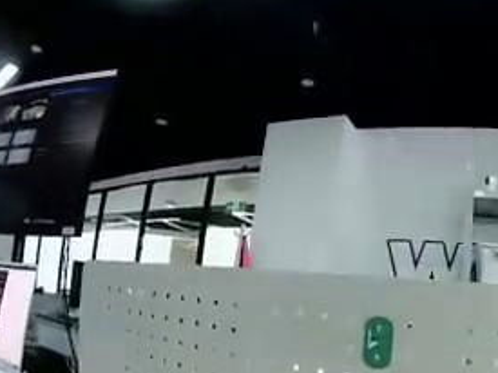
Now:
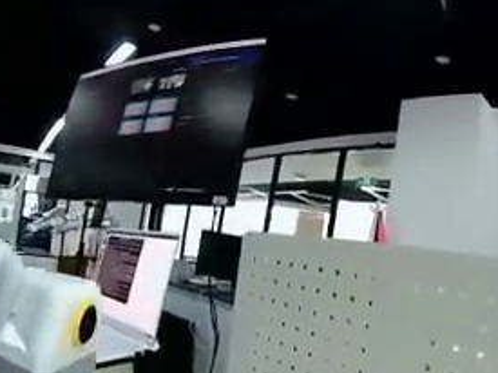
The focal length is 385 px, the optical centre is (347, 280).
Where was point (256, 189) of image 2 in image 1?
[128, 217]
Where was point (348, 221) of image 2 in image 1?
[216, 247]
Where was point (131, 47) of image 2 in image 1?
[13, 70]
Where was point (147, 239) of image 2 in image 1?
[11, 271]
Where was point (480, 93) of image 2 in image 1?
[345, 114]
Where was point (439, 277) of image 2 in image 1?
[234, 293]
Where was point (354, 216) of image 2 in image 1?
[221, 241]
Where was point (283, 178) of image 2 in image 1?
[154, 205]
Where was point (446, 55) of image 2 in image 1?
[311, 77]
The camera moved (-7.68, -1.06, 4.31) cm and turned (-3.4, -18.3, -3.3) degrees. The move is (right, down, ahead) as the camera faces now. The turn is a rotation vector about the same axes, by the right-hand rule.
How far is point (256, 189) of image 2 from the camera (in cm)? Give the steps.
Match in image 1: (128, 217)
Lens distortion: too large to triangulate
Depth ≈ 517.5 cm
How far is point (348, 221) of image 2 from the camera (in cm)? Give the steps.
Match in image 1: (216, 247)
Lens distortion: too large to triangulate
Depth ≈ 414.1 cm
